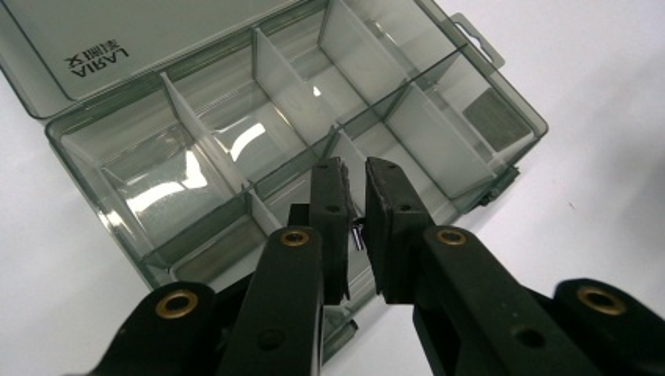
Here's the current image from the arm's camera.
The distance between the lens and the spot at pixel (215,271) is 0.162 metres.
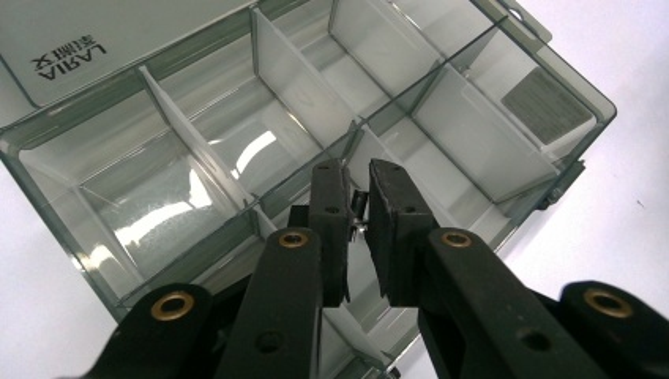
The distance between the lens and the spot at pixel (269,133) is 0.161 metres.
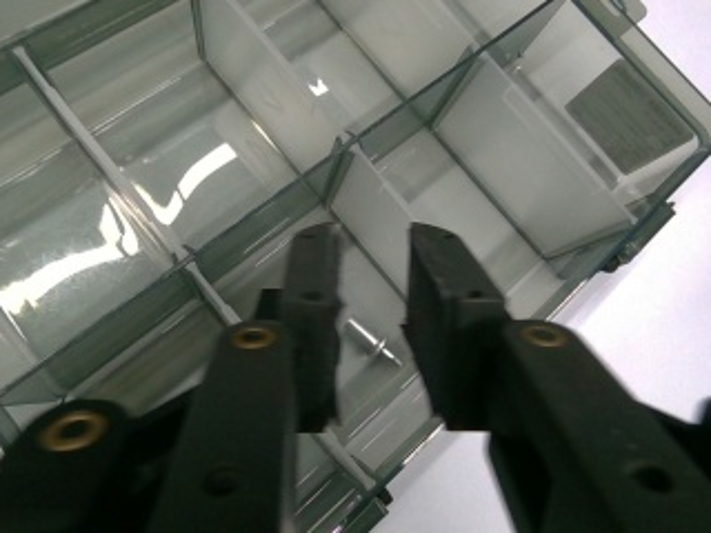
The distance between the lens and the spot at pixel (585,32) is 0.156 metres.
